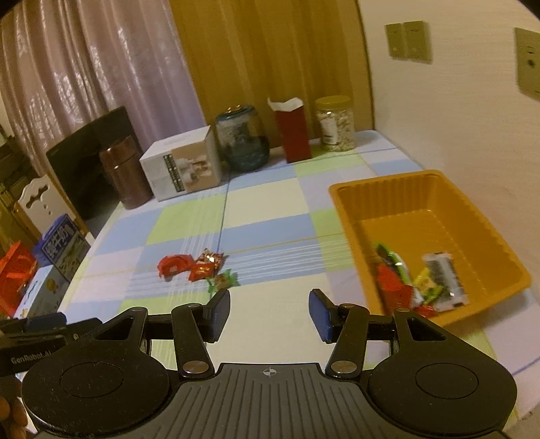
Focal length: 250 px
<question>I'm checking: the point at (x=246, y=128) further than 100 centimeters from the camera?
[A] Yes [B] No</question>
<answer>[B] No</answer>
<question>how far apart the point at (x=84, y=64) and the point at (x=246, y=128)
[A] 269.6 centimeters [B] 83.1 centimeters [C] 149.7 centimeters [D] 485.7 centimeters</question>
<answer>[C] 149.7 centimeters</answer>
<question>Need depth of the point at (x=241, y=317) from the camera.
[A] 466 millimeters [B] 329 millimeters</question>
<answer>[B] 329 millimeters</answer>
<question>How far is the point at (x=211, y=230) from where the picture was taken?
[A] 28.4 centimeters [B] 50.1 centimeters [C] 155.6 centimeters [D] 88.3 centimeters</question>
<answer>[B] 50.1 centimeters</answer>
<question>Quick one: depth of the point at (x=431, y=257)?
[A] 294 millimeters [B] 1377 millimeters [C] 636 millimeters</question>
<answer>[A] 294 millimeters</answer>
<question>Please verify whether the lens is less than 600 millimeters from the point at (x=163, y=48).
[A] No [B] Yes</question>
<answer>[A] No</answer>
